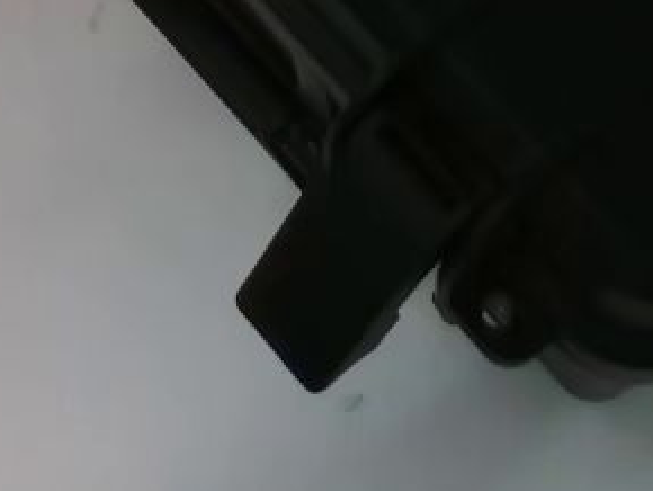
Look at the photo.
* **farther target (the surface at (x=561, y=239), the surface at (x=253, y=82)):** The surface at (x=253, y=82)
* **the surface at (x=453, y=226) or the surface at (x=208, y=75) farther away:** The surface at (x=208, y=75)
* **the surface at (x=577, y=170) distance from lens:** 22 cm
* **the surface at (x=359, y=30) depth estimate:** 23 cm
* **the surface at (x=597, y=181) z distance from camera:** 22 cm
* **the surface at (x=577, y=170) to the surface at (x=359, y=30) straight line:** 4 cm
